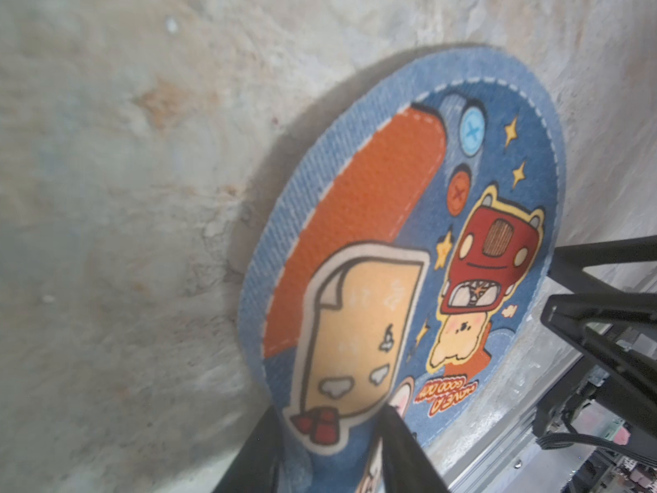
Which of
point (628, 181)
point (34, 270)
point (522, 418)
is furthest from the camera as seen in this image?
point (522, 418)

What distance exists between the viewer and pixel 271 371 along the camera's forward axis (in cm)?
7.7

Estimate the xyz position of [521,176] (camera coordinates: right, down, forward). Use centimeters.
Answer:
(7.6, -2.6, 10.7)

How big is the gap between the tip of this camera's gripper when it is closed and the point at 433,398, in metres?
0.067

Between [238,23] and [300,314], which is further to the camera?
[300,314]

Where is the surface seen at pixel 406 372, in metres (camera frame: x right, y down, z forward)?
(0.031, 0.048, 0.110)

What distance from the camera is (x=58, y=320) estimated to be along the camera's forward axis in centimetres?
5.5

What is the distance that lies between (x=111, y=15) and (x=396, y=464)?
0.329 feet

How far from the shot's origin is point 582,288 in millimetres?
143

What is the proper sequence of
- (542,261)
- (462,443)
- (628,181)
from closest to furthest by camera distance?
(542,261) → (628,181) → (462,443)

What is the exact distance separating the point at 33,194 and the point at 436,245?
0.097m

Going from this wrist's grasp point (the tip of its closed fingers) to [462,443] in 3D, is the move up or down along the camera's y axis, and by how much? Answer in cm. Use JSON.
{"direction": "down", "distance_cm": 8.1}

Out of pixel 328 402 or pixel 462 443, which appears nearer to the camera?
pixel 328 402

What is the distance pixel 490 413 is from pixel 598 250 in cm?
12.9

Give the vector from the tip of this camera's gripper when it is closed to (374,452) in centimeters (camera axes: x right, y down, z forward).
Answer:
(1.3, 1.2, -0.3)

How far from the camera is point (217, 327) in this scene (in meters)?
0.071

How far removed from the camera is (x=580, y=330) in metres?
0.133

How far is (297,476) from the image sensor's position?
0.086 m

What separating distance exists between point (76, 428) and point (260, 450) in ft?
0.139

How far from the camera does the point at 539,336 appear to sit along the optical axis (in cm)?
19.2

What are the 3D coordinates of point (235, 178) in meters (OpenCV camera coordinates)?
(-0.020, -0.014, 0.061)

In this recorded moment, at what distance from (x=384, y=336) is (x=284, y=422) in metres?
0.039

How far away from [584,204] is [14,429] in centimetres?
23.3

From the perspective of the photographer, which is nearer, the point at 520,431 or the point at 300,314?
the point at 300,314

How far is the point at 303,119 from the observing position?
63mm

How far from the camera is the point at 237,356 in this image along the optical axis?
0.254ft

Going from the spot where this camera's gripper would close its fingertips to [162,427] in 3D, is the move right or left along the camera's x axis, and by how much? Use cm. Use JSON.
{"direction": "left", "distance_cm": 4.7}
